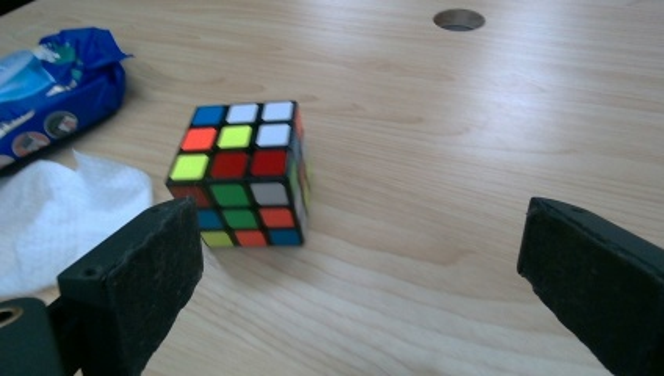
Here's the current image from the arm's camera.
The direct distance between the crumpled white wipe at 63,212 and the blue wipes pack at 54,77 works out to 131 mm.
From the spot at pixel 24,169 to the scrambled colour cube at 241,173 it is 175 mm.
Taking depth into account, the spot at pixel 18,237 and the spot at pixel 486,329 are 260 mm apart.
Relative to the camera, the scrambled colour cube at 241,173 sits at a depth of 154 mm.
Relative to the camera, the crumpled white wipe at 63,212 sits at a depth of 196 mm.
